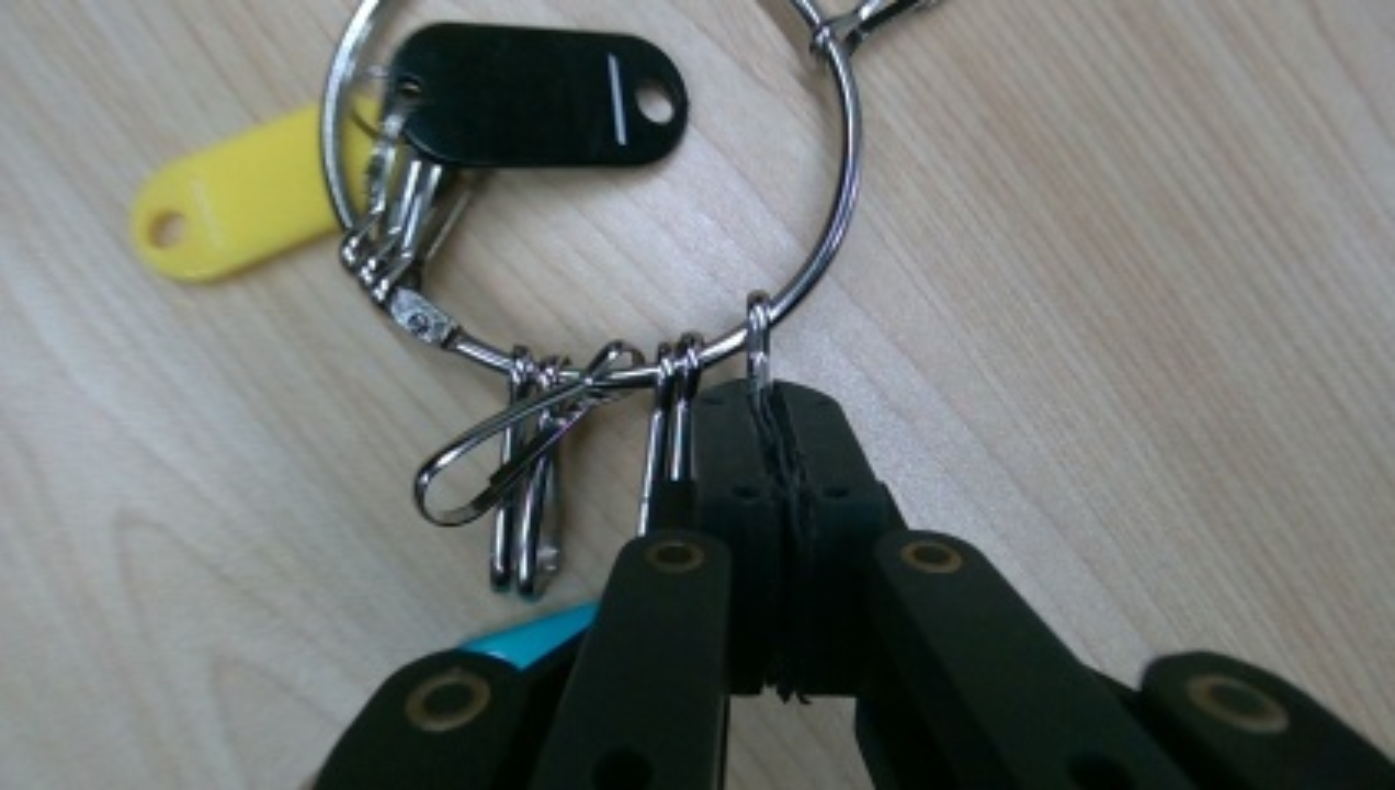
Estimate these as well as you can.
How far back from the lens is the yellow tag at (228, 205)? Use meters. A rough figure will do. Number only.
0.12
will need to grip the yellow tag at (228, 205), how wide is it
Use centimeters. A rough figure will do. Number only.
2
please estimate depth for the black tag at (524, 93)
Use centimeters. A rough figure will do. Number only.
12
